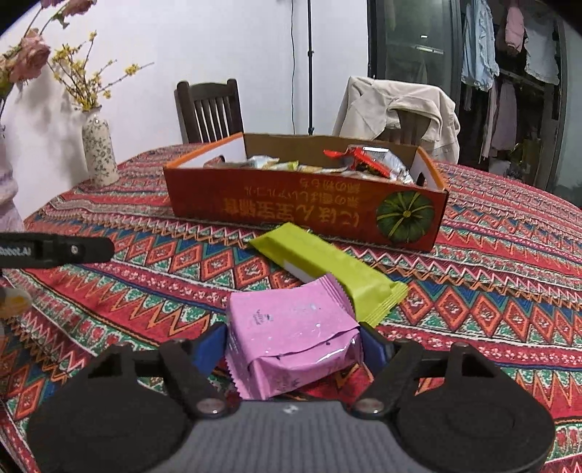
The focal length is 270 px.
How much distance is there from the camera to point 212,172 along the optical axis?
280mm

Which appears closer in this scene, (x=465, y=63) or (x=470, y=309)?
(x=470, y=309)

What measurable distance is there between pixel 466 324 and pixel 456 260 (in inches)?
3.68

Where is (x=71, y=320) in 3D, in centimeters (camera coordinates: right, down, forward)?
(-20.1, 5.3, 18.1)

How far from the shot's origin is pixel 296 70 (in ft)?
4.827

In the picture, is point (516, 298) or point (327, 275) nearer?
point (327, 275)

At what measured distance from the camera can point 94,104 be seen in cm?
40.0

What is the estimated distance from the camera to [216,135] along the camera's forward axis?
3.368ft

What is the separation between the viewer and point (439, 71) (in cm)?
140.6

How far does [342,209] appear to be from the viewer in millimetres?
264

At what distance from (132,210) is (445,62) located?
2159mm

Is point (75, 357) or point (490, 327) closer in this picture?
point (75, 357)

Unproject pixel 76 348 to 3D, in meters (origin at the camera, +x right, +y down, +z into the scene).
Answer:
(-0.176, 0.070, 0.159)

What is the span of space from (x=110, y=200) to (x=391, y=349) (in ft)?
1.725

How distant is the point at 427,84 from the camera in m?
1.507

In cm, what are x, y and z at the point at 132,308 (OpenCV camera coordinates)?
(-13.8, 3.9, 20.2)

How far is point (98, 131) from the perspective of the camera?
427 millimetres

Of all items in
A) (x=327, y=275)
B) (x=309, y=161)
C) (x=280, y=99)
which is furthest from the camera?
(x=280, y=99)

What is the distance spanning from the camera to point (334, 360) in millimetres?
117

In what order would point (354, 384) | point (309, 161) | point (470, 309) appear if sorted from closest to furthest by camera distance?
1. point (354, 384)
2. point (470, 309)
3. point (309, 161)

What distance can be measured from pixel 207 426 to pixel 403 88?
1287 mm

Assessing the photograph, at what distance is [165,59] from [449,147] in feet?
3.892

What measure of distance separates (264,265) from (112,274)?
0.542 feet
